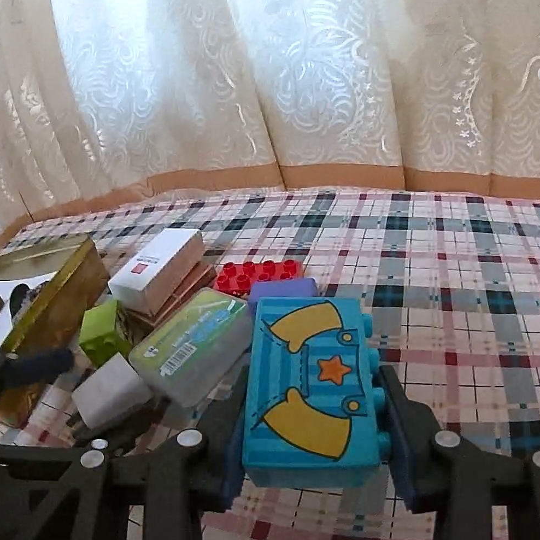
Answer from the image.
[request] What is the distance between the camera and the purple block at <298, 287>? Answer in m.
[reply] It's about 0.196 metres away.
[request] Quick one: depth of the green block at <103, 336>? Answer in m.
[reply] I'd estimate 0.193 metres.
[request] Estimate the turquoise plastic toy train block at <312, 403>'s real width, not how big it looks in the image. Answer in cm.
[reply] 4.2 centimetres, roughly.
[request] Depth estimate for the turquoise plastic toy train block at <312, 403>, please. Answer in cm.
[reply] That's 9.5 centimetres.
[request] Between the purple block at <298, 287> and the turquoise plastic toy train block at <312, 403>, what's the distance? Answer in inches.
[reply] 4.2 inches or so.
